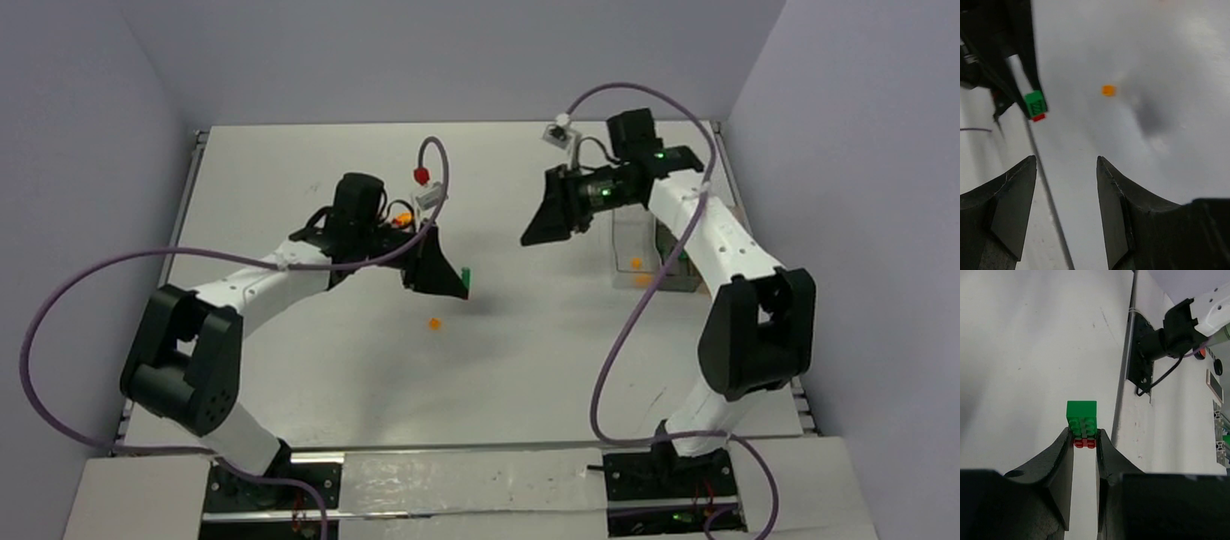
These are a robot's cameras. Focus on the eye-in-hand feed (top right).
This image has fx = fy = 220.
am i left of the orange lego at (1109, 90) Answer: yep
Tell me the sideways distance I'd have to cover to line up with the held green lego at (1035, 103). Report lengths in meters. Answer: I'd say 0.034 m left.
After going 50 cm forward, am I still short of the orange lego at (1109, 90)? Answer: nope
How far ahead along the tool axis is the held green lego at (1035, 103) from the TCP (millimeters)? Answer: Around 86 mm forward.
